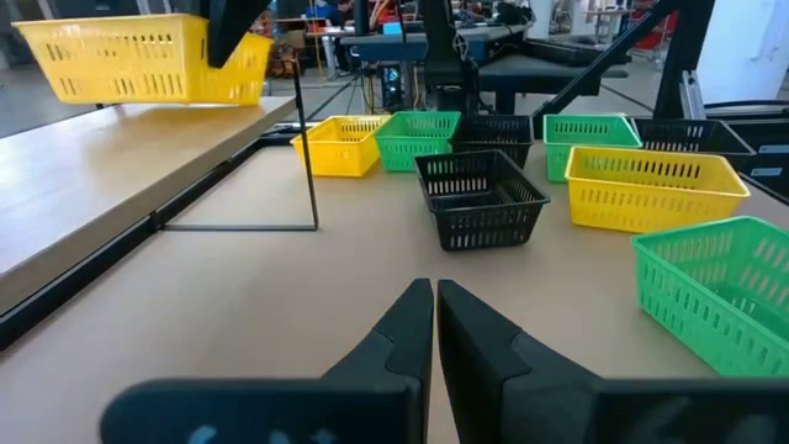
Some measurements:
Prompt: Lateral offset direction of the yellow basket near column 642, row 191 relative to the TCP: left or right?
Response: right

Prompt: The green basket near column 710, row 265 left of the gripper? Yes or no?
Response: no

Prompt: Determine the axial distance between the fingertips and the green basket near column 710, row 265. (Unit: centimeters)
Response: 19.2

